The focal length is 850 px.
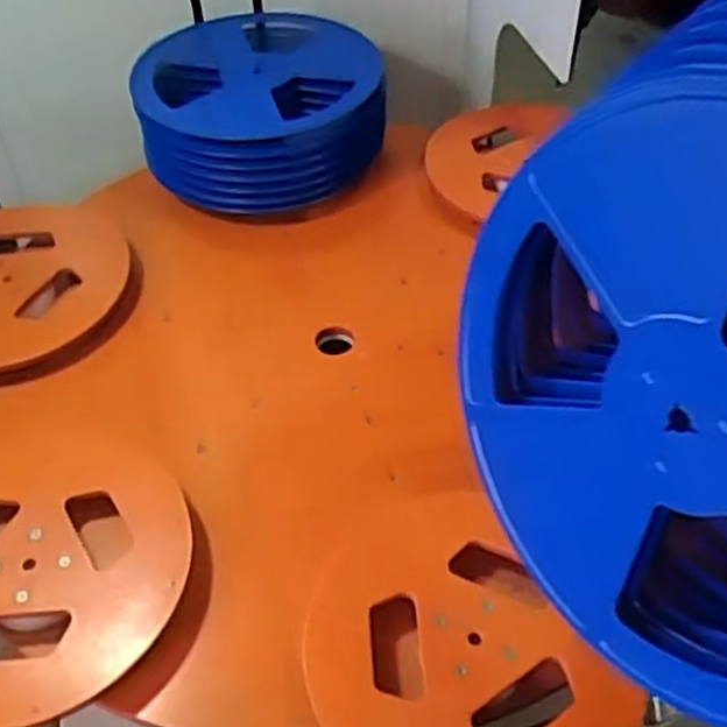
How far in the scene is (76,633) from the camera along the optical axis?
717 millimetres

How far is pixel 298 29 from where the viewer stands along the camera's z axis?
1175mm

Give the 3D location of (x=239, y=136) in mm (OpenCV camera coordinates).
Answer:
(-146, -267, 999)

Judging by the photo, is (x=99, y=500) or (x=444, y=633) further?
(x=99, y=500)

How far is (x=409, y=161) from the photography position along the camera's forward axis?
1.23m

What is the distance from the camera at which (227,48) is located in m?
1.13

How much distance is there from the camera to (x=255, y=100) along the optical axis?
3.422ft

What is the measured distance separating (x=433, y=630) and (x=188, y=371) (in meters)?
0.40

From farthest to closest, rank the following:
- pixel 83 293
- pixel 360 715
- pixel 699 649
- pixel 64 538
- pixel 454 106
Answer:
1. pixel 454 106
2. pixel 83 293
3. pixel 64 538
4. pixel 360 715
5. pixel 699 649

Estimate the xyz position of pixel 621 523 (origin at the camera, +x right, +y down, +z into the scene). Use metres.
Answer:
(0.146, 0.090, 0.479)

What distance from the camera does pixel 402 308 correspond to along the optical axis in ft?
3.35

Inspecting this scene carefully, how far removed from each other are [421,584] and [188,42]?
0.79 meters

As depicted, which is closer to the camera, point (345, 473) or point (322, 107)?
point (345, 473)

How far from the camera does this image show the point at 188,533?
2.564ft

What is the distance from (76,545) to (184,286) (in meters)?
0.38

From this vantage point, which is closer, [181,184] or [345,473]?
[345,473]

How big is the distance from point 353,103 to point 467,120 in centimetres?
21.5

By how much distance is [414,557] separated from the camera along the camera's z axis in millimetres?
753

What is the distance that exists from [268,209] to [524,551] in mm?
681

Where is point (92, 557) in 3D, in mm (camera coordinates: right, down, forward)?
(-238, 170, 761)

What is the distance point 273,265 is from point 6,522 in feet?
1.46

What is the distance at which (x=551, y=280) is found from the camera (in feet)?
1.93

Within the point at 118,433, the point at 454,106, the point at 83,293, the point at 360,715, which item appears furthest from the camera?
the point at 454,106
